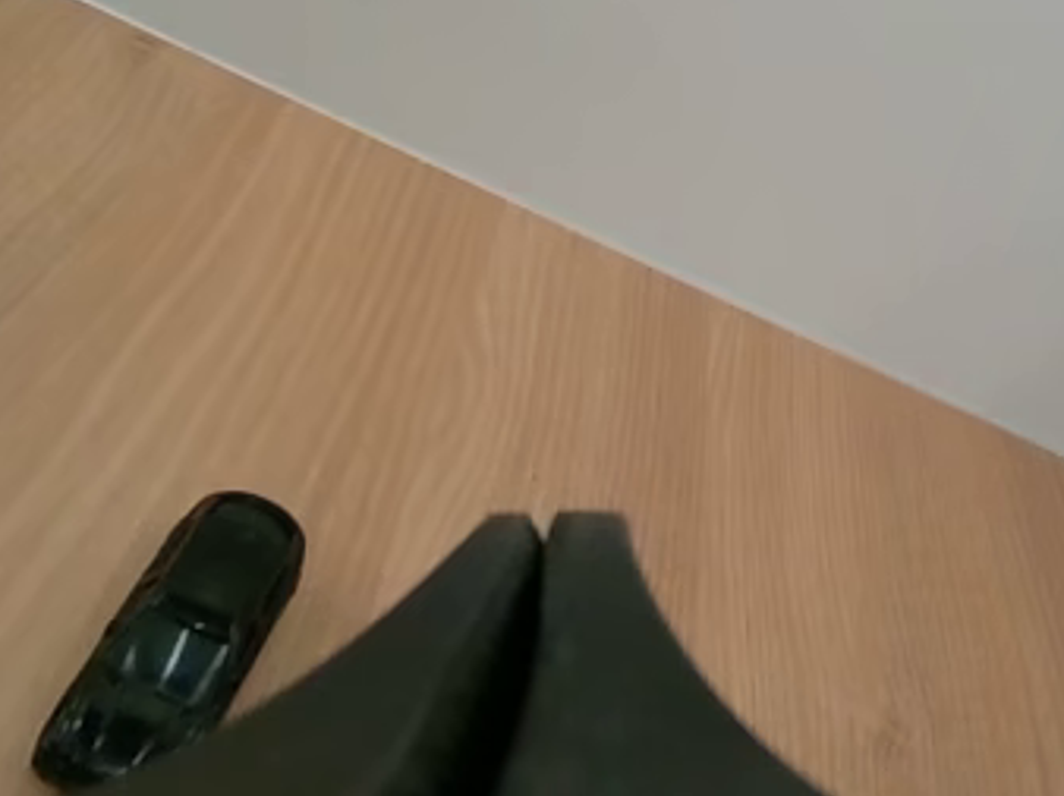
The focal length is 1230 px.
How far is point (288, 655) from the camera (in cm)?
26.1
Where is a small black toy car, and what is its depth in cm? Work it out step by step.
Position in the image: (174, 640)
Edge pixels: (117, 615), (236, 690)
Size in pixels = √((236 − 117)² + (690 − 615)²) = 141 px
Physical size ≈ 2.7 cm
Depth = focal length × physical size / size in pixels = 1230 × 2.7 / 141 = 23.6 cm
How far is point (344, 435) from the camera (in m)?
0.32
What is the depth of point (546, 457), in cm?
35.0
